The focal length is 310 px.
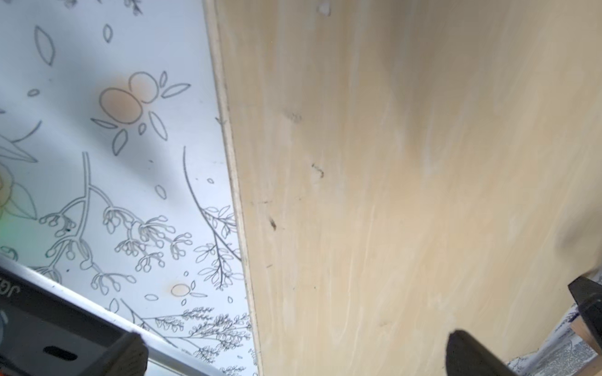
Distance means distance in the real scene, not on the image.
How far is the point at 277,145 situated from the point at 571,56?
137mm

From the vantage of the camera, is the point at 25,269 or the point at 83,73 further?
the point at 25,269

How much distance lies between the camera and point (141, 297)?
152mm

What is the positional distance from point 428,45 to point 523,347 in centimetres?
36.4

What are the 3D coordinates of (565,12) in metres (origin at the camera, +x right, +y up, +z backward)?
(0.106, 0.067, -0.125)

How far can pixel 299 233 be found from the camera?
149 millimetres

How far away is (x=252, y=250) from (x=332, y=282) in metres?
0.056

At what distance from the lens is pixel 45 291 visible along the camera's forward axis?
0.135 m

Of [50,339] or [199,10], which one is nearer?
[199,10]

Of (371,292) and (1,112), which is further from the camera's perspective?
(371,292)

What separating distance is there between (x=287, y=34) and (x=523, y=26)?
9.7 cm

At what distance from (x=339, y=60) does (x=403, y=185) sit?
0.070m

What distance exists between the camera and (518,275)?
0.245 meters

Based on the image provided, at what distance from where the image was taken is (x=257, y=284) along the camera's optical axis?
16.1 centimetres

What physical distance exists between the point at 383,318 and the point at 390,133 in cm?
13.8

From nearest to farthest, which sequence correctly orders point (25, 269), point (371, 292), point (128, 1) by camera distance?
point (128, 1) → point (25, 269) → point (371, 292)

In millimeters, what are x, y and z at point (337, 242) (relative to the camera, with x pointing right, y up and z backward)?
(18, -26, -161)

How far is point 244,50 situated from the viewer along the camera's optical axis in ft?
0.317

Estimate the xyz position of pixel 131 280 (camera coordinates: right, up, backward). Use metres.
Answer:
(-0.079, -0.040, -0.144)

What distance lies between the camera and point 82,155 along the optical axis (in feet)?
0.345

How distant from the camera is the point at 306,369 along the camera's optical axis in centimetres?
22.9

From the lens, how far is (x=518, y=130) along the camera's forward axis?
155mm

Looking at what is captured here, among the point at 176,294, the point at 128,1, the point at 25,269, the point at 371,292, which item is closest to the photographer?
the point at 128,1
